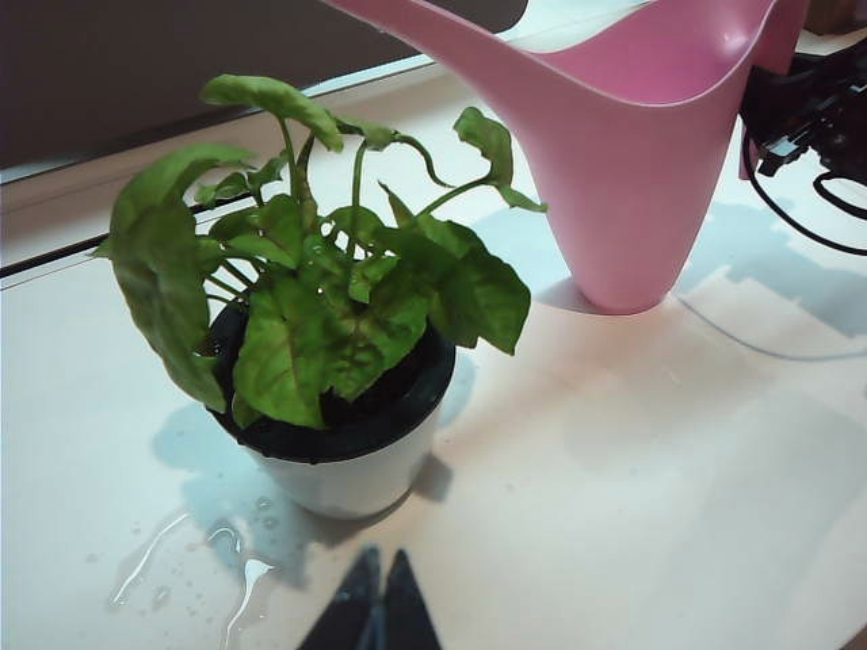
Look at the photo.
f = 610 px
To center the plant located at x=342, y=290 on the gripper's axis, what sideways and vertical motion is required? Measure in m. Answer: 0.033 m to the left, 0.026 m down
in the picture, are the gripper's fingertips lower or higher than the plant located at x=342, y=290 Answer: lower
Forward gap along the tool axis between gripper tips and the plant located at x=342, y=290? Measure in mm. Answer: about 154 mm
